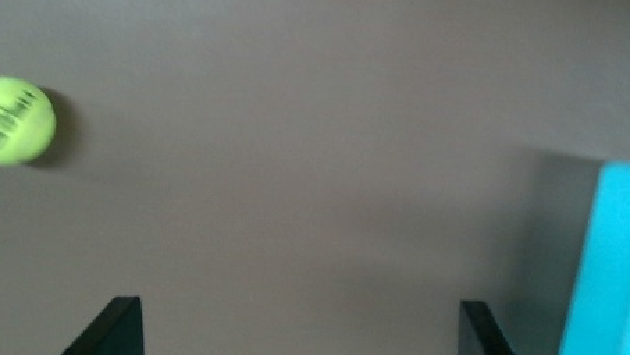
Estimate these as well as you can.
[request] Sliding the yellow-green tennis ball straight sideways out of the frame, which way is the longer trip, left or right?
[reply] Right
[request] To extend this photo's scene beyond the yellow-green tennis ball, continuing away from the gripper, should I add canvas on the left or right edge?
[reply] Left
